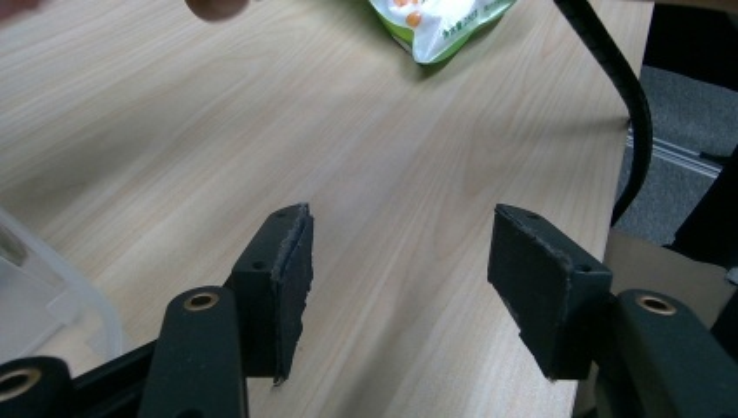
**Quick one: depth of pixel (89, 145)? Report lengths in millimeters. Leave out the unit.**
202

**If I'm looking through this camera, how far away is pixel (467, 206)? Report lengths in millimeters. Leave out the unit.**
192

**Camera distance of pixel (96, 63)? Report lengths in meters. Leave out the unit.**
0.244

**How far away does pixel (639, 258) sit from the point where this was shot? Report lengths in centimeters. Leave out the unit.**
24.8

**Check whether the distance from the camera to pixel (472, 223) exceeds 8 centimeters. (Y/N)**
Y

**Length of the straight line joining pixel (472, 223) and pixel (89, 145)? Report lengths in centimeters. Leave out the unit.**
20.7

